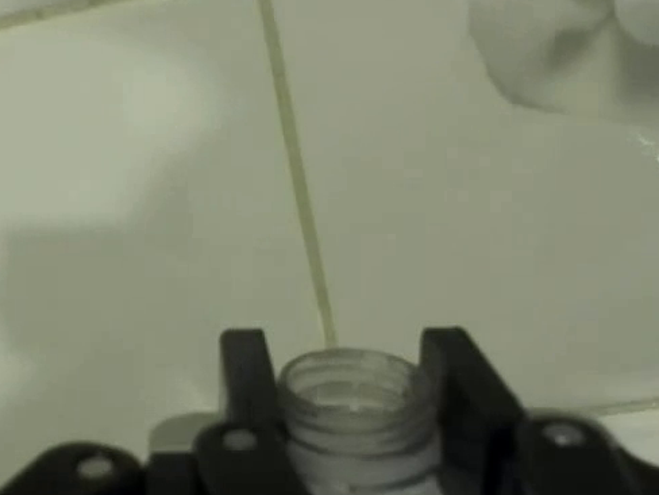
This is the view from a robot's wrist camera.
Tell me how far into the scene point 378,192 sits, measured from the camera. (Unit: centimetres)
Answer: 22.1 cm
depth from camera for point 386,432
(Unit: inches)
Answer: 6.2 in
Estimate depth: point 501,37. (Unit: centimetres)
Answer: 21.7 cm
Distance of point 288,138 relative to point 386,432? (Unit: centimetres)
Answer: 8.4 cm
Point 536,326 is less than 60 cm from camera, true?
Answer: Yes
